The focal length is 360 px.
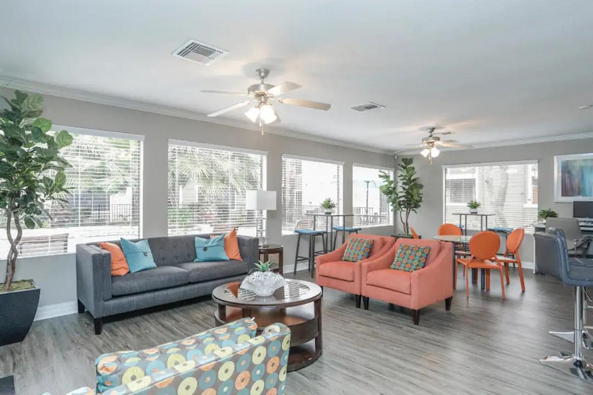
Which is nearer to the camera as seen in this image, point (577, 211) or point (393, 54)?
point (393, 54)

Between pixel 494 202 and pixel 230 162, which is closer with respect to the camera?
pixel 230 162

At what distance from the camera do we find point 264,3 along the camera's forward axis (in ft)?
7.70

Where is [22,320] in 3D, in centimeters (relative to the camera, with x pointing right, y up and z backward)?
(-255, -114, -335)

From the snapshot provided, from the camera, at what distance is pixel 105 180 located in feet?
15.2

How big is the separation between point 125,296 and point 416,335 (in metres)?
3.06

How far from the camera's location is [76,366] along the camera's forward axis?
9.59ft

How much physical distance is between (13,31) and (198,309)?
129 inches

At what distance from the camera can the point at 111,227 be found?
15.4ft

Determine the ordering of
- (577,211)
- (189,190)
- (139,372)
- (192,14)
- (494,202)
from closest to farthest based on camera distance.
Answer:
1. (139,372)
2. (192,14)
3. (189,190)
4. (577,211)
5. (494,202)

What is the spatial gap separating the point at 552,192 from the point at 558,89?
383 cm

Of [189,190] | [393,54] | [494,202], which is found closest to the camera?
[393,54]

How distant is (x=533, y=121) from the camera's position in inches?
228

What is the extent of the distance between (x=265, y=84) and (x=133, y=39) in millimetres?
1128

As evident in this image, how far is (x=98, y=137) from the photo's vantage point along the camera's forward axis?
15.0 feet

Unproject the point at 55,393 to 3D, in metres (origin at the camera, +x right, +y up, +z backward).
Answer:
(-1.69, -1.38, -2.52)

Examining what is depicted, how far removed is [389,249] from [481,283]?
1.83 meters

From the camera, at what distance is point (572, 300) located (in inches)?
192

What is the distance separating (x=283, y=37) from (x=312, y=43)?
0.84 feet

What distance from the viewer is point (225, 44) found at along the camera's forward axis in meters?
2.97

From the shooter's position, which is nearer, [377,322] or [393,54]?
[393,54]

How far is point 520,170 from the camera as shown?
7.61m

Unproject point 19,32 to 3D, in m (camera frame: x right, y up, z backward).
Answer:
(-2.14, 1.27, -2.77)
